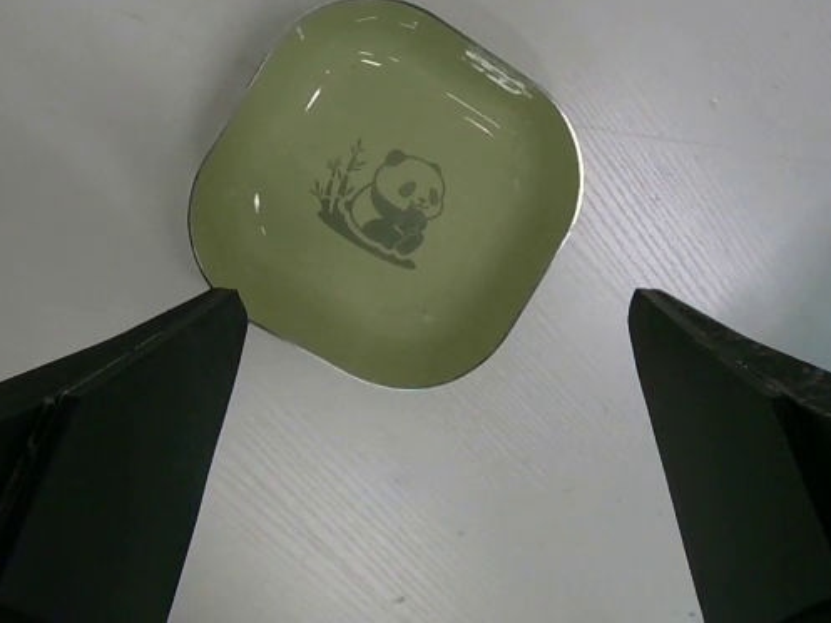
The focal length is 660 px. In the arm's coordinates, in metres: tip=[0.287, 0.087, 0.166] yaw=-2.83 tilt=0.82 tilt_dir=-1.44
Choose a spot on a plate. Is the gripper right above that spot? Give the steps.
Plate: pixel (385, 196)
Where the gripper would land: (383, 240)
Offset right in the picture ≈ 0.001 m
Offset up in the picture ≈ 0.021 m
Picture right, in the arm's axes = (cos(yaw), sin(yaw)) = (cos(-2.83), sin(-2.83)) = (-0.952, -0.307)
Picture up, in the arm's axes = (-sin(yaw), cos(yaw)) = (0.307, -0.952)
Move = offset right × picture right + offset up × picture up = 0.001 × (-0.952, -0.307) + 0.021 × (0.307, -0.952) = (0.005, -0.020) m
Goal = tip + move = (0.287, 0.087) + (0.005, -0.020) = (0.292, 0.067) m
Distance to move = √(0.005² + (-0.020)²) = 0.021 m
Lined up (within 0.02 m)? 0.021 ≥ 0.02, so no
